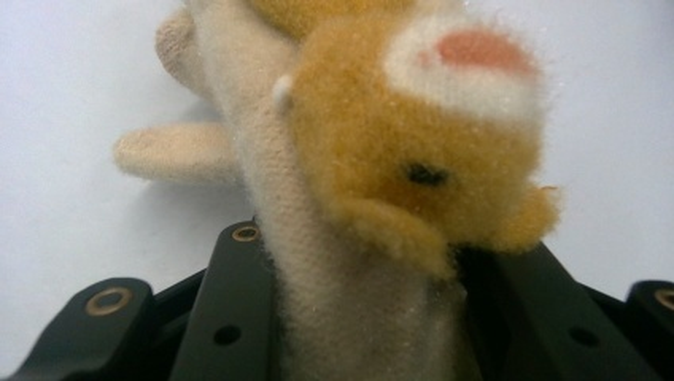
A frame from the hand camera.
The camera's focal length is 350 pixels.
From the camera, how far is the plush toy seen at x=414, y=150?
5.5 centimetres.
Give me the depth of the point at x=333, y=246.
6.7 centimetres.
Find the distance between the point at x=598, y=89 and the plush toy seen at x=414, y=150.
15.1 centimetres.
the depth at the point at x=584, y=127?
14.8 centimetres.
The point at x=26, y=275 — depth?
11.9 centimetres.
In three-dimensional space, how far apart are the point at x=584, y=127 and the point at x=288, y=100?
14.1 centimetres.
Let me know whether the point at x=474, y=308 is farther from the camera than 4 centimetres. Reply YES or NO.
YES.
